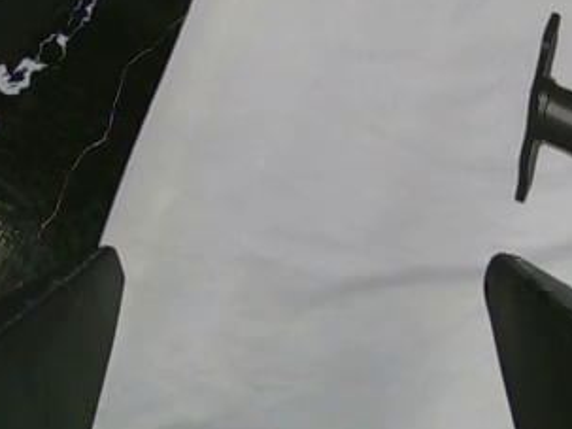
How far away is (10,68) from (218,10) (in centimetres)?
10.5

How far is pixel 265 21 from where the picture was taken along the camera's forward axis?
0.382 metres

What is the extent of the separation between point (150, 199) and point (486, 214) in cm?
18.4

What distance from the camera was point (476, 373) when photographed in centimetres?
39.7

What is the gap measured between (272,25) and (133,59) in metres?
0.075

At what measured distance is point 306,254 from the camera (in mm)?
376

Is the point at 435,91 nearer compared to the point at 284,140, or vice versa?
the point at 284,140

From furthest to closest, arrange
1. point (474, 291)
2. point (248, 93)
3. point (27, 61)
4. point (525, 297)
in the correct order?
point (474, 291) → point (248, 93) → point (27, 61) → point (525, 297)

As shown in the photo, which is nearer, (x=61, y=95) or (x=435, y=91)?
(x=61, y=95)

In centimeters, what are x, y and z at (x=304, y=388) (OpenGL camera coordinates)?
(1.0, -8.6, -37.1)

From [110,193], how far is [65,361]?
242mm

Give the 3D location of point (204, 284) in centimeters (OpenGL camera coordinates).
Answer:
(-3.9, -3.3, -36.1)

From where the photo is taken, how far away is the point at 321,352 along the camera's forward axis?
37.4 cm

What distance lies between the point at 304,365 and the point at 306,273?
0.046 metres

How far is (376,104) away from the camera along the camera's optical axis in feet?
1.296

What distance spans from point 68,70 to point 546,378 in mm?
293

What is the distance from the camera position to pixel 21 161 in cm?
34.3

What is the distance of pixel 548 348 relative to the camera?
0.375 feet

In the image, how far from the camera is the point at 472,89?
41.2 cm

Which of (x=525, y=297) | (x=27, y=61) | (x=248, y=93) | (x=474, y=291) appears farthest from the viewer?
(x=474, y=291)

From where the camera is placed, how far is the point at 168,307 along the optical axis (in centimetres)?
35.5

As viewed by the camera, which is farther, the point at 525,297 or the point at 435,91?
the point at 435,91

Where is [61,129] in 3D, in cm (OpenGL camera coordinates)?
(-10.6, 4.0, -34.9)
